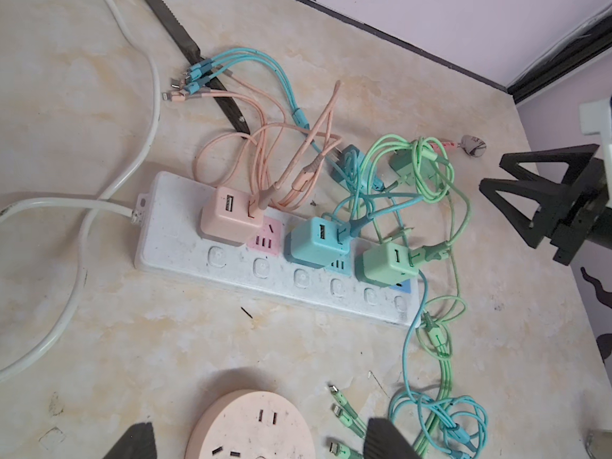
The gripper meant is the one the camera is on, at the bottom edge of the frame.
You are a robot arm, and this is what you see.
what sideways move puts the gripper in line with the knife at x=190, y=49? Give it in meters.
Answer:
left 0.070
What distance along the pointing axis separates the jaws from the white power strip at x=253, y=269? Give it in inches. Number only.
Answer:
8.0
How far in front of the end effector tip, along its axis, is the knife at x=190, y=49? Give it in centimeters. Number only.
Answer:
36.1
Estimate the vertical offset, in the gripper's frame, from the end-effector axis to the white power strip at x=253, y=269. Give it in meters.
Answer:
down 0.072
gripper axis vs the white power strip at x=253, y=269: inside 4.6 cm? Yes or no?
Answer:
No.
